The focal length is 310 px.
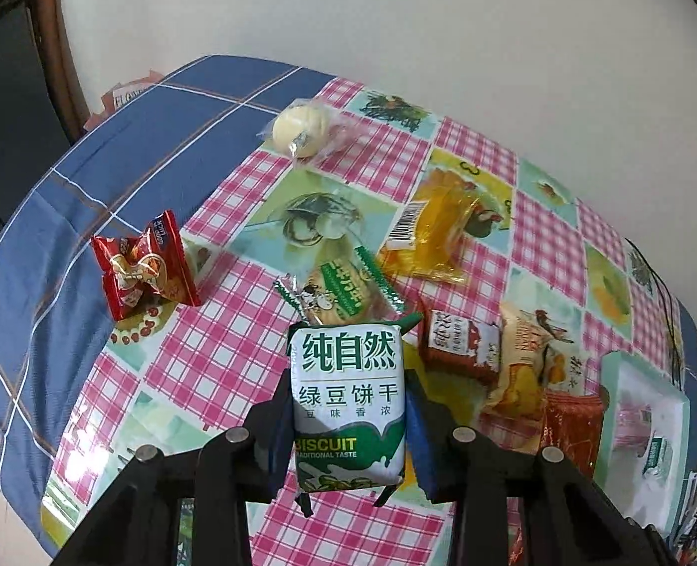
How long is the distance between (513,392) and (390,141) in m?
0.296

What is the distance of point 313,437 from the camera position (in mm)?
94

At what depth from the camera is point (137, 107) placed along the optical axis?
0.318 metres

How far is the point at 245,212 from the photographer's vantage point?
256 millimetres

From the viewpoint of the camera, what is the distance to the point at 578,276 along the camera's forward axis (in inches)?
11.63

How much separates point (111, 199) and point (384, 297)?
0.290 metres

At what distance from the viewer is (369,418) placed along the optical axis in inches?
3.75

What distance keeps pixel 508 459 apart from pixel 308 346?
0.244 ft

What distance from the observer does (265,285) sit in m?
0.227

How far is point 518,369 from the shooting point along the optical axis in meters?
0.191

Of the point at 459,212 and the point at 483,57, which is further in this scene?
the point at 483,57

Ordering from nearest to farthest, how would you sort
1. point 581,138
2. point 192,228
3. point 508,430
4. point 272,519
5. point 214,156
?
point 272,519 < point 508,430 < point 192,228 < point 214,156 < point 581,138

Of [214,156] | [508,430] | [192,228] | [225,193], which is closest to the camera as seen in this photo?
[508,430]

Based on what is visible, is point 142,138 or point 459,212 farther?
point 142,138

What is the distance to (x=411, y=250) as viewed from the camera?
22.1 cm

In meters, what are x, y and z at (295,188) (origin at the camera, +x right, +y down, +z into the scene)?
(-0.050, -0.090, 0.278)

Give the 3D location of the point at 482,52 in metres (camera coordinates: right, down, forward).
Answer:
(0.179, -0.314, 0.295)

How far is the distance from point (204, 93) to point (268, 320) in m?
0.362

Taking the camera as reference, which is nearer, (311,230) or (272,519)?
(272,519)

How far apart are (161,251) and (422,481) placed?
19.9 cm

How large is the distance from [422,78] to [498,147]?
0.481ft

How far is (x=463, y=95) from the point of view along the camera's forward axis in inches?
13.89

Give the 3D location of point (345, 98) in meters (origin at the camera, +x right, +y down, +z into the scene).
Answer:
(-0.003, -0.252, 0.362)
